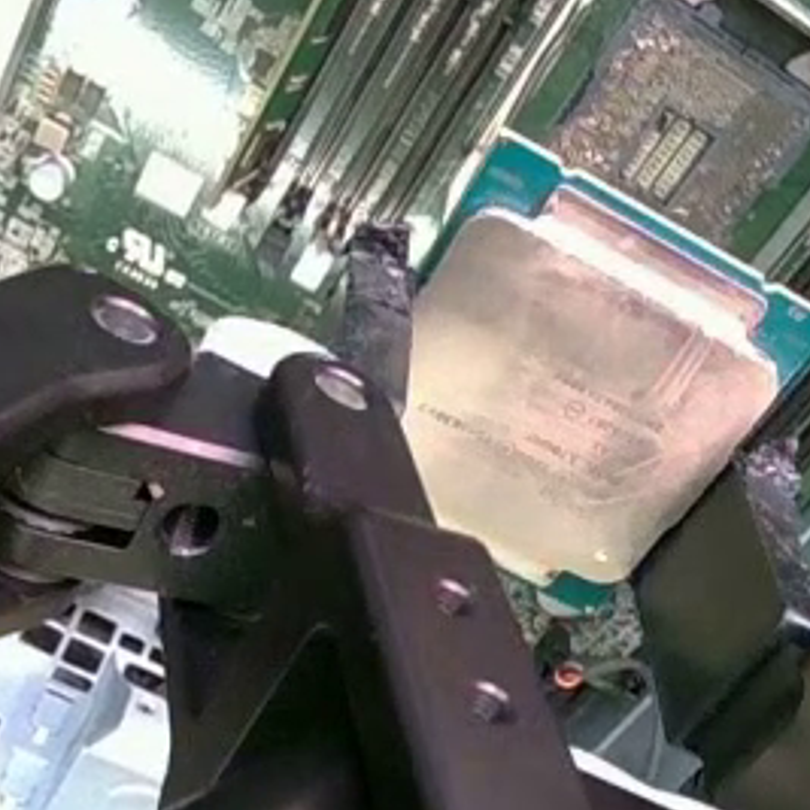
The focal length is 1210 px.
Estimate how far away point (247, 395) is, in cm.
11.2
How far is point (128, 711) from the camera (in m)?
0.275
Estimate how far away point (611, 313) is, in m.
0.136
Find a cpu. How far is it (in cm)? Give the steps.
Location: (620, 359)
Edge pixels: (418, 295), (717, 468)
Span in the image = sqrt((717 - 418)^2 + (468 - 295)^2) = 345 px
Real span ≈ 4.2 cm
Depth = focal length * real span / span in the image = 1210 * 4.2 / 345 = 14.7 cm
